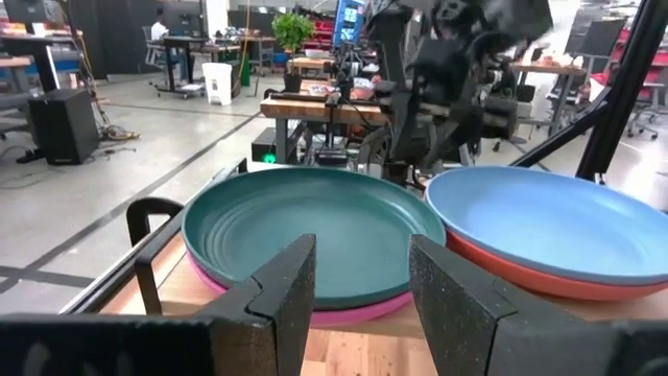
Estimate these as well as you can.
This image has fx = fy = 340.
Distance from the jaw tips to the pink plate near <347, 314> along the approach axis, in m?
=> approximately 0.056 m
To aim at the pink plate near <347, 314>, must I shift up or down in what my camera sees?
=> down
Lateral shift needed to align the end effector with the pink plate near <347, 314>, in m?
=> left: 0.004 m
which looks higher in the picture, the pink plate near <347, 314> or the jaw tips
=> the jaw tips
